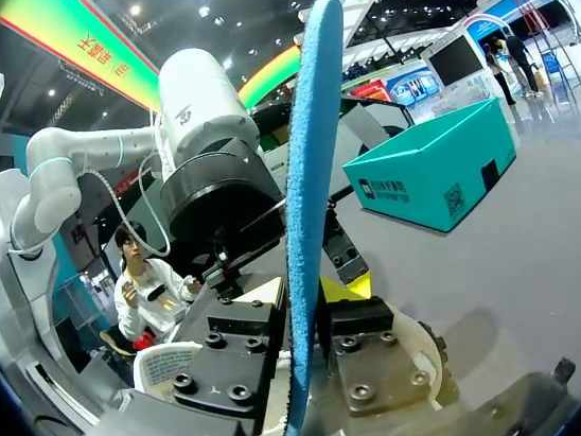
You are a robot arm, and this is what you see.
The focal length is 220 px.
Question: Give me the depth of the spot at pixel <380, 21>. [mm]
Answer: 4995 millimetres.

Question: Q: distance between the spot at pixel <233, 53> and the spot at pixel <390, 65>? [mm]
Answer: 5293 millimetres.

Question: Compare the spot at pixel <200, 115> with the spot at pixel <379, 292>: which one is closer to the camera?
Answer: The spot at pixel <200, 115>.

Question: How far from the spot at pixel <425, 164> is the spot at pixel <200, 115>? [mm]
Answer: 294 millimetres.

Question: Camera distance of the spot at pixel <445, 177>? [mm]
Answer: 275 millimetres.

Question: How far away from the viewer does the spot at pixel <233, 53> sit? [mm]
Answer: 4808 millimetres.

